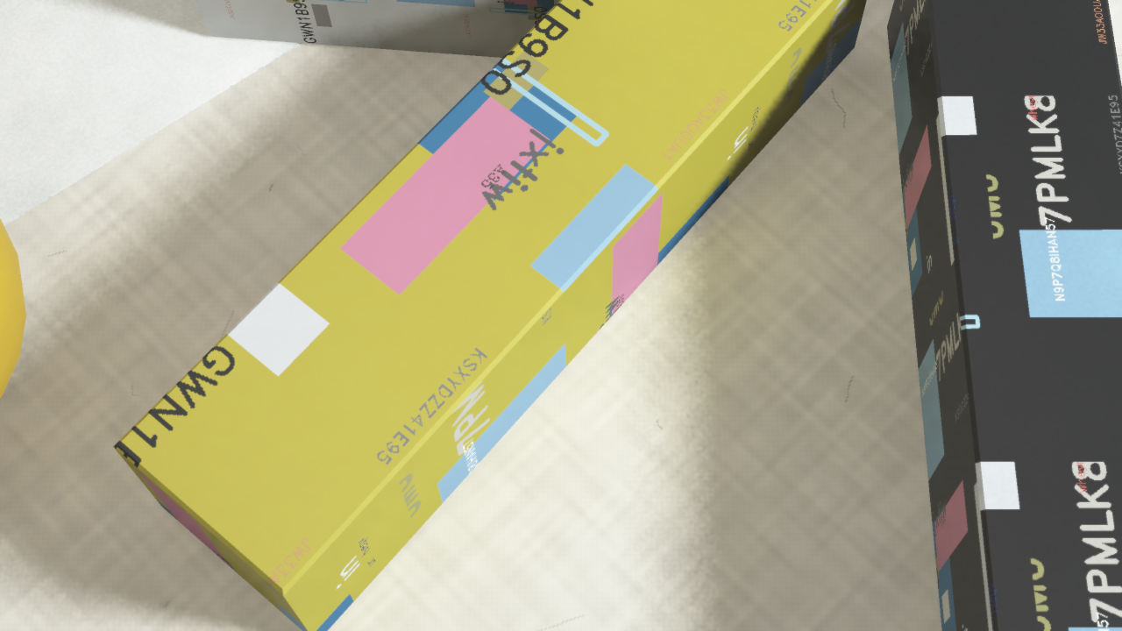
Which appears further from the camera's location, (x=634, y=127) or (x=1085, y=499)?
(x=634, y=127)

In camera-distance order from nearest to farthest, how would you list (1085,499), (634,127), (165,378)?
(1085,499)
(634,127)
(165,378)

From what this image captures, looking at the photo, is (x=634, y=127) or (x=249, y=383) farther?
(x=634, y=127)

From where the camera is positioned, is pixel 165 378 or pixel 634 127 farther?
pixel 165 378

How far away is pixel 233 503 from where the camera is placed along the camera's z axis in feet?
0.983

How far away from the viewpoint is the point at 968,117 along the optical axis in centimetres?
32.6

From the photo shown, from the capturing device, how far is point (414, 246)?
1.053ft

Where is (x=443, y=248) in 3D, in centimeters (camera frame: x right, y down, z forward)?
(-2.3, -1.3, 32.1)

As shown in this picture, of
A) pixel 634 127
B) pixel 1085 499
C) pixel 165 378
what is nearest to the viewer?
pixel 1085 499

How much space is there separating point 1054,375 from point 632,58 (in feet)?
0.352

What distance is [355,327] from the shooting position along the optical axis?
1.030 feet

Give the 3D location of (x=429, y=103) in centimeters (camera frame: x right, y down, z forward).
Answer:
(-3.1, -5.0, 38.0)

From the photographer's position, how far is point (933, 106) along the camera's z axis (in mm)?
332

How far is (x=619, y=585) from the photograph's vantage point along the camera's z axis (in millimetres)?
332

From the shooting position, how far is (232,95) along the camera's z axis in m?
0.383

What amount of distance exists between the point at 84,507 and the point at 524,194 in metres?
0.115

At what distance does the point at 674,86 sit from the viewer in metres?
0.335

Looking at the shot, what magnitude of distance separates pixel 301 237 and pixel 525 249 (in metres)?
0.070

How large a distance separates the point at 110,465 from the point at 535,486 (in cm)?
9.1

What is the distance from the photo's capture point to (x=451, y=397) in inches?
12.11

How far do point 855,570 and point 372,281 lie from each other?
0.115m

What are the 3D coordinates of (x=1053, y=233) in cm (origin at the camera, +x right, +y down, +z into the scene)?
(9.6, -1.6, 31.5)

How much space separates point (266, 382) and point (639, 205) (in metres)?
0.082
